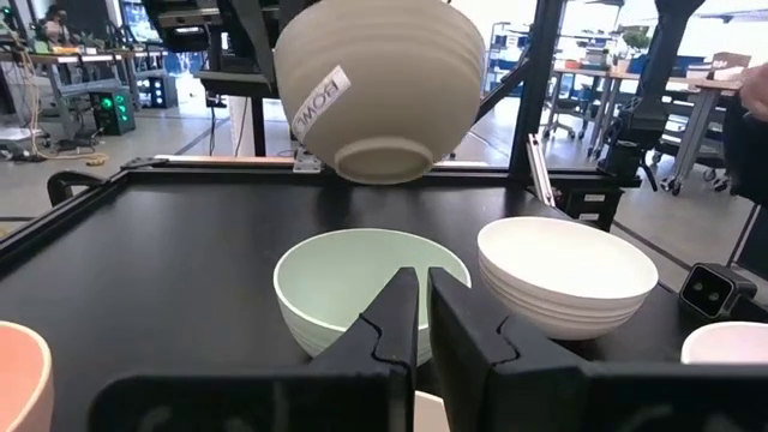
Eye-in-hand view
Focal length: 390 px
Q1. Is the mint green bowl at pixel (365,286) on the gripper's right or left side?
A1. Left.

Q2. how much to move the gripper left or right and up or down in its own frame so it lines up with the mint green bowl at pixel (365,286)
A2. Left by 3.1cm, then down by 12.7cm.

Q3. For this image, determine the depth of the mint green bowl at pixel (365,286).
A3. Approx. 36.3cm.

